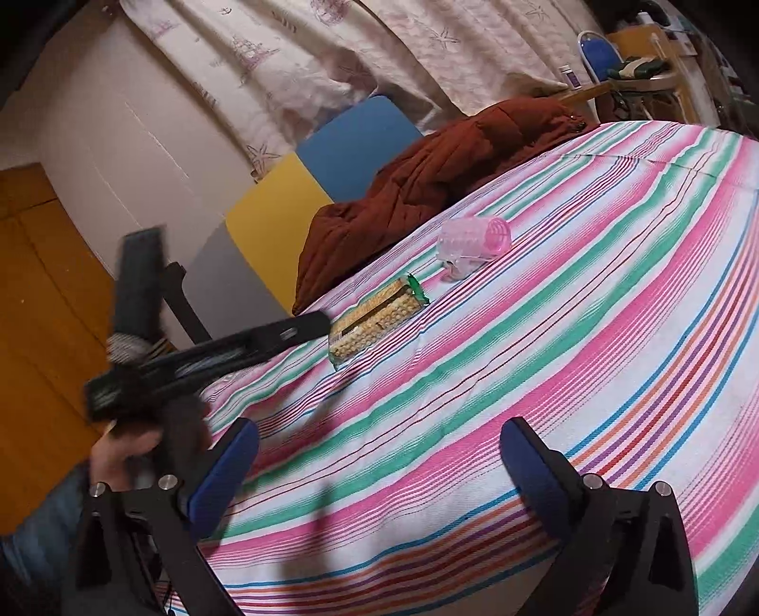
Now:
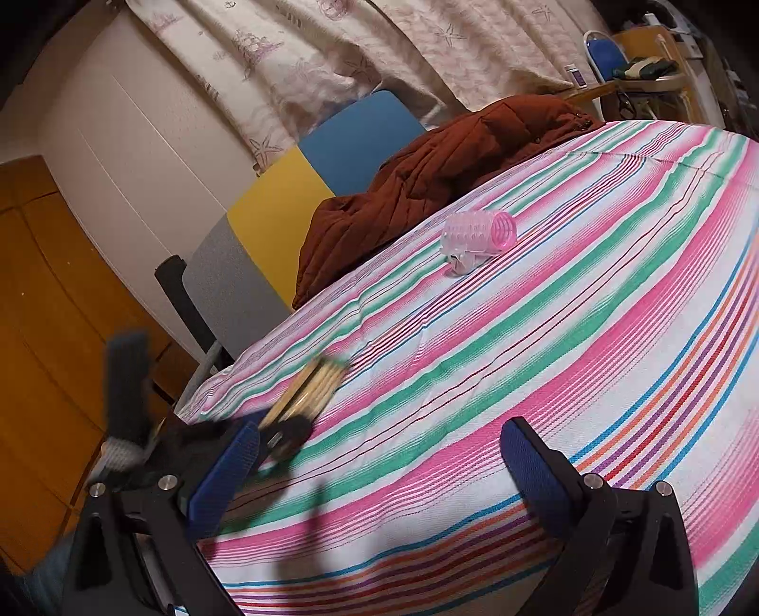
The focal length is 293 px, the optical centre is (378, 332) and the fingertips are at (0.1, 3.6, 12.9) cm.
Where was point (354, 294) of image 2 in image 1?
[352, 300]
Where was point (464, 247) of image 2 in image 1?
[460, 253]
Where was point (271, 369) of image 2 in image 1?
[273, 375]
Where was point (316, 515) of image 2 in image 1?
[321, 516]
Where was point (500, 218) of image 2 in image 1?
[495, 223]
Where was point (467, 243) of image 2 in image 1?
[462, 249]
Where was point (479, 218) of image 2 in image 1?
[474, 224]
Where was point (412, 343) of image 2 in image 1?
[410, 348]
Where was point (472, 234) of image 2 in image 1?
[468, 239]
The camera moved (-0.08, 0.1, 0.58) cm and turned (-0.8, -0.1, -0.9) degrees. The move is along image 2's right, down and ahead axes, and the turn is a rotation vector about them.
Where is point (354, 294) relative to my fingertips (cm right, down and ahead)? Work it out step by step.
Same point in image 1: (352, 300)
Lens distortion: small
With the camera's turn undone = (352, 300) rotated by (0.8, 0.1, 0.9) degrees = (353, 295)
Disparity in x = 353 - 354 = -1 px, too small to triangulate
Depth by eye ~ 35.5 cm
Right of the camera = (x - centre x) * depth / focal length = (354 - 378) * 35.5 / 293 = -2.9 cm
Down from the camera = (y - centre y) * depth / focal length = (294 - 332) * 35.5 / 293 = -4.6 cm
Offset = (right, down, depth) - fingertips = (-2.9, -4.6, 35.5) - (0.1, 3.6, 12.9) = (-3.0, -8.2, 22.6) cm
Between the fingers? no
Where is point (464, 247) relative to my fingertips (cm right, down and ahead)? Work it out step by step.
Same point in image 1: (460, 253)
Lens distortion: small
With the camera's turn undone = (460, 253) rotated by (0.8, 0.1, 0.9) degrees = (462, 250)
Disparity in y = 250 - 247 = 3 px, too small to triangulate
Depth by eye ~ 22.7 cm
Right of the camera ~ 7.2 cm
Down from the camera ~ -7.0 cm
Offset = (right, down, depth) - fingertips = (7.2, -7.0, 22.7) - (0.1, 3.6, 12.9) = (7.1, -10.6, 9.8) cm
Between the fingers? no
